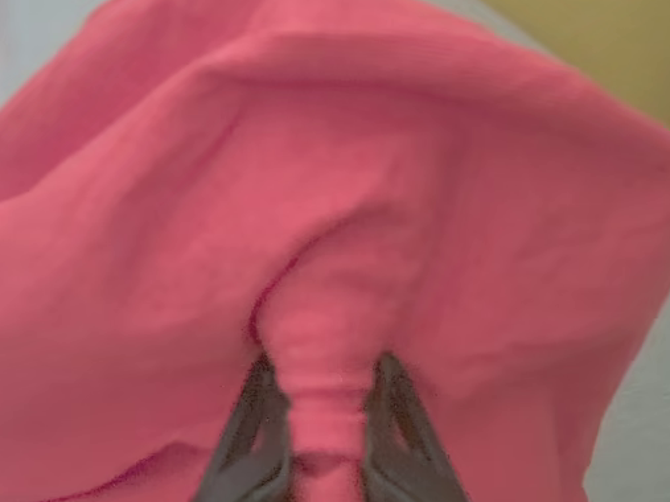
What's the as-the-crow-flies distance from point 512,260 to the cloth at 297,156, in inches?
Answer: 1.5 inches.
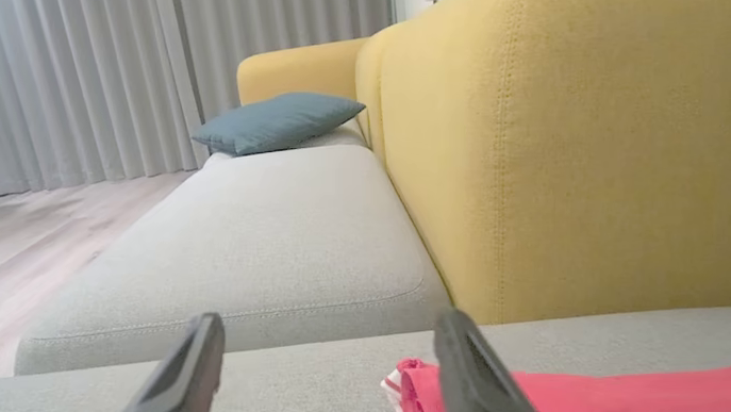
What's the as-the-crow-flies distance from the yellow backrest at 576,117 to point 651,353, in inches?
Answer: 8.7 inches.
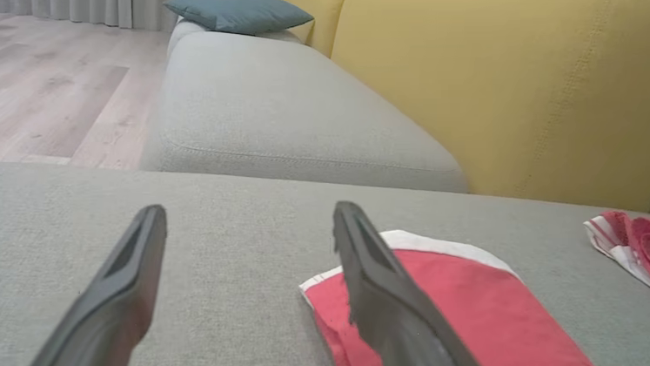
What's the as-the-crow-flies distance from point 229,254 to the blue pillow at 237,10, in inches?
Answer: 59.5 inches.
